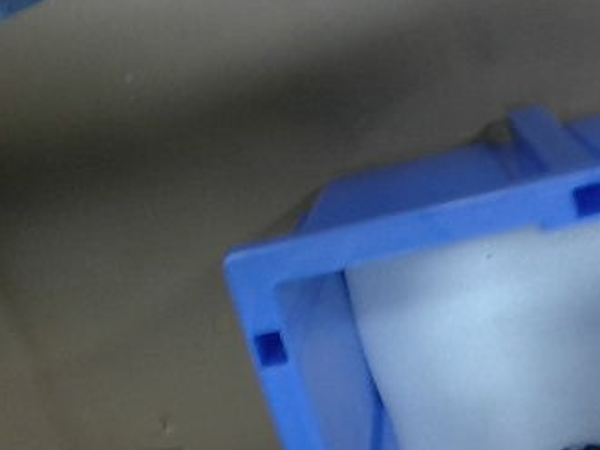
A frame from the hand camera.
From the look of it, point [357, 63] is 349 millimeters from the camera.
The segment joining point [522, 22] and point [505, 203] has a length of 147 millimeters.
Of the two, point [70, 390] and point [522, 22], the one nearest the camera is point [522, 22].
From the camera's viewpoint, the farther of point [134, 161] and point [505, 203] is point [134, 161].
Point [236, 57] has a depth from the camera of 354 millimeters.
In the real scene, point [134, 161] and point [357, 63] are separated by 106 millimeters, point to point.
From the lens, point [396, 449] is about 356 millimeters away.
